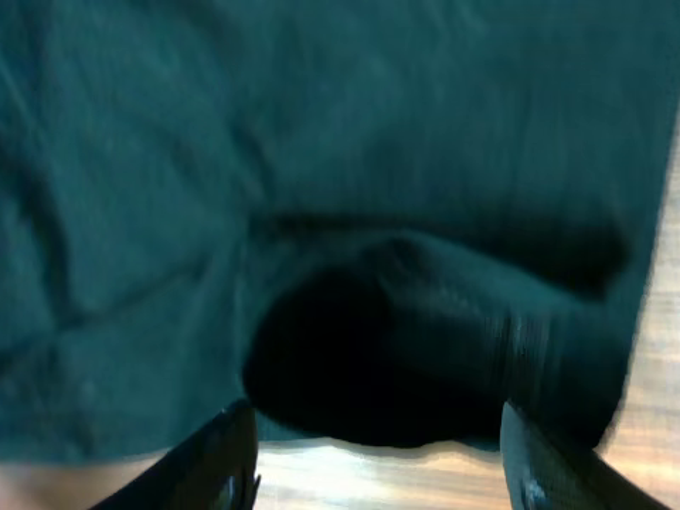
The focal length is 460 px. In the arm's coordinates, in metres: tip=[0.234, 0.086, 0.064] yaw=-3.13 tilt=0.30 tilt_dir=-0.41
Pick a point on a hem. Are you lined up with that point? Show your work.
Hem: pixel (437, 264)
Where the gripper would land: (447, 289)
Offset right in the picture ≈ -0.004 m
Offset up in the picture ≈ 0.009 m
Picture right, in the arm's axes = (cos(yaw), sin(yaw)) = (cos(-3.13), sin(-3.13)) = (-1.000, -0.012)
Picture up, in the arm's axes = (-sin(yaw), cos(yaw)) = (0.012, -1.000)
Move = offset right × picture right + offset up × picture up = -0.004 × (-1.000, -0.012) + 0.009 × (0.012, -1.000) = (0.004, -0.009) m
Target = tip + move = (0.234, 0.086) + (0.004, -0.009) = (0.238, 0.077) m
Length of the move = √(0.004² + (-0.009)²) = 0.010 m
Lined up (within 0.02 m)? 0.010 < 0.02, so yes
